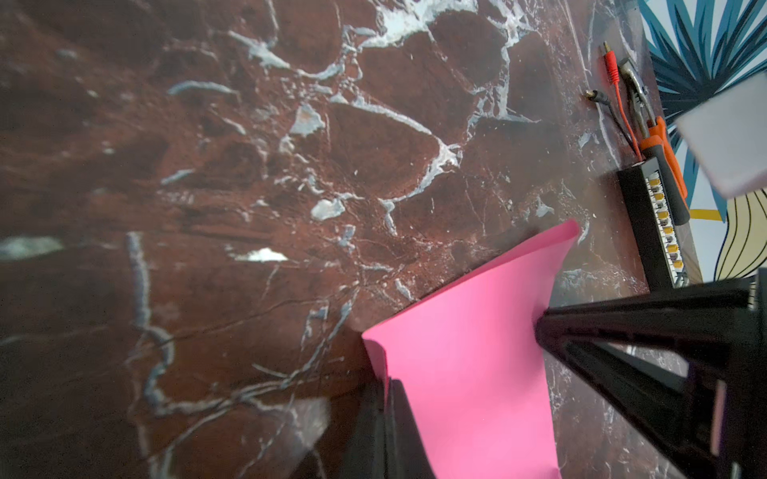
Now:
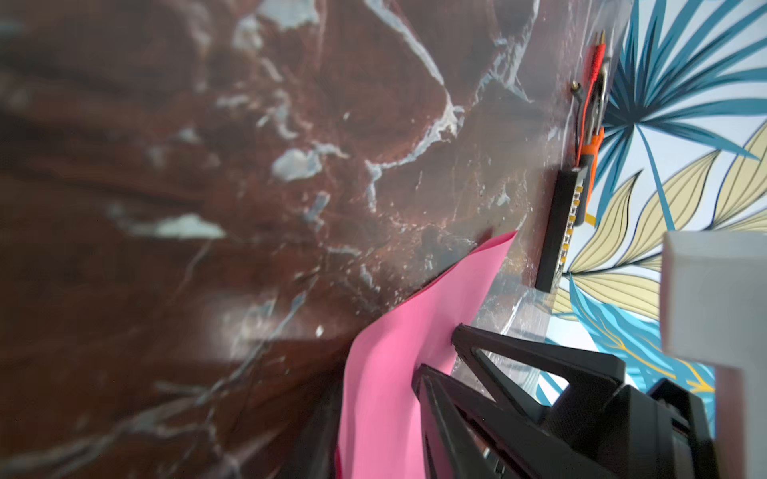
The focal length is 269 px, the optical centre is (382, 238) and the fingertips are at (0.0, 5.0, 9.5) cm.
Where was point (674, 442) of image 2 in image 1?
out of view
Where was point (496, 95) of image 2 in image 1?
[490, 127]
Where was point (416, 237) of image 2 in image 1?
[446, 253]
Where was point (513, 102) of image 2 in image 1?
[515, 127]
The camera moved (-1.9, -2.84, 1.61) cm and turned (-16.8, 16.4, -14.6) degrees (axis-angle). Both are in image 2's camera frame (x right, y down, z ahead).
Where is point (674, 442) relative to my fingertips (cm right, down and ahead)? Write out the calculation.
Match in image 1: out of view, so can't triangulate
Depth by eye ≈ 10.0 cm
Right of the camera ≈ 10.9 cm
Down from the camera ≈ 7.1 cm
Offset = (right, down, depth) − fingertips = (10.9, 7.1, 10.0) − (0.0, 5.0, 9.5) = (10.9, 2.1, 0.5) cm
Would closing now pinch that exact spot? no
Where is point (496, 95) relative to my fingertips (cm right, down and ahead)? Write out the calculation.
Match in image 1: (490, 127)
Lens distortion: small
Without the rotation = (490, 127) rotated by (16.8, -16.4, 14.6) degrees = (454, 61)
Parallax in x = 454 − 496 = -42 px
Pixels from centre = 454 − 382 = 72 px
Depth = (focal length × move right − pixels from centre × move ahead) ÷ parallax = (269 × (-1.9) − 72 × 1.61) ÷ (-42) = (-511.1 − 115.92) ÷ (-42) = -627.02 ÷ (-42) = 14.9 cm
Right of the camera ≈ 6.3 cm
Down from the camera ≈ -7.4 cm
Offset = (right, down, depth) − fingertips = (6.3, -7.4, 14.9) − (0.0, 5.0, 9.5) = (6.3, -12.4, 5.4) cm
Would closing now pinch that exact spot? no
